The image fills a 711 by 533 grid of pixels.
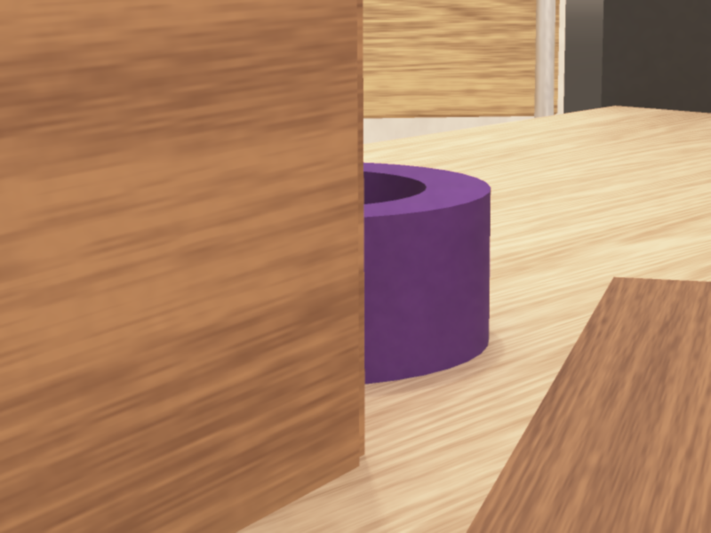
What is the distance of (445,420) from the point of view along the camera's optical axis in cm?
43.9

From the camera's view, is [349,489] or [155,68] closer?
[155,68]

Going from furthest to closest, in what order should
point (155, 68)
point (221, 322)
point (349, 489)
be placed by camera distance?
1. point (349, 489)
2. point (221, 322)
3. point (155, 68)

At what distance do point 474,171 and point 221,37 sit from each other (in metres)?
0.55

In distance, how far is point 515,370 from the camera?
0.49 m

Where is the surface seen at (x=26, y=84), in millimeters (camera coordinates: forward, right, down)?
(289, -57, -31)

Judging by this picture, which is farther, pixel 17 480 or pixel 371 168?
pixel 371 168

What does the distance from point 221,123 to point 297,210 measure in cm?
3.5

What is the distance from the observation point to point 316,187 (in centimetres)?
37.4

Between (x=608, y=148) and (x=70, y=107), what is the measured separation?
69.5 centimetres

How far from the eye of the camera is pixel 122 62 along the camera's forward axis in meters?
0.31

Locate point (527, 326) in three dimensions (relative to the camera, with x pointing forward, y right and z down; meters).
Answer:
(0.541, 0.056, 0.019)

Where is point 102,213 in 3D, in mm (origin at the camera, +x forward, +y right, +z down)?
(310, -47, -10)

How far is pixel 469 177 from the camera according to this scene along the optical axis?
1.760ft

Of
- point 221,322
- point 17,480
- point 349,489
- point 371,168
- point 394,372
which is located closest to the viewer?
point 17,480

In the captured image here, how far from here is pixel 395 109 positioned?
2.41 meters

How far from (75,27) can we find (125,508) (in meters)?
0.09

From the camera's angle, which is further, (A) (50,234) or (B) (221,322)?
(B) (221,322)

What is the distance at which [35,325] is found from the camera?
11.71 inches

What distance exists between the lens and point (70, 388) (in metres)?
0.31

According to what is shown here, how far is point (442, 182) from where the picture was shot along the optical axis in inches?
20.70

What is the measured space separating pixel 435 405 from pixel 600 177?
426 mm

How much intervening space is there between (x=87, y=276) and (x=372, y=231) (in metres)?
0.17
